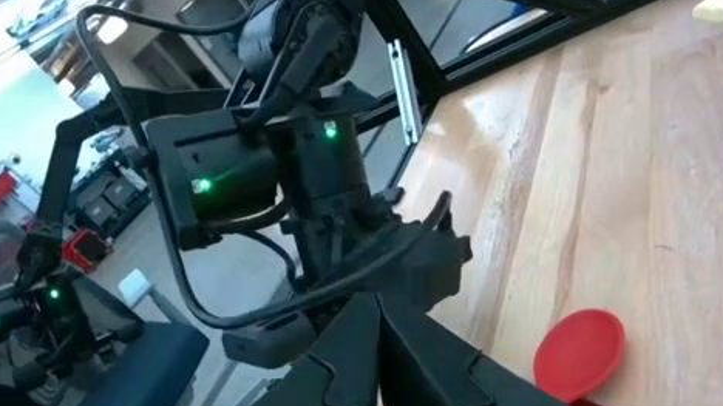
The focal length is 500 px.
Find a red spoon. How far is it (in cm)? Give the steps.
Location: (580, 349)
Edges: (553, 328), (605, 380)
Size in the image = sqrt((605 - 553)^2 + (380 - 328)^2) = 74 px
Physical size ≈ 4.2 cm
Distance from the camera = focal length * physical size / size in the image = 500 * 4.2 / 74 = 28.4 cm
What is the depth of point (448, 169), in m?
0.561
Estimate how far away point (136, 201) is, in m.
5.606
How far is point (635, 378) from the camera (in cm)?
26.9
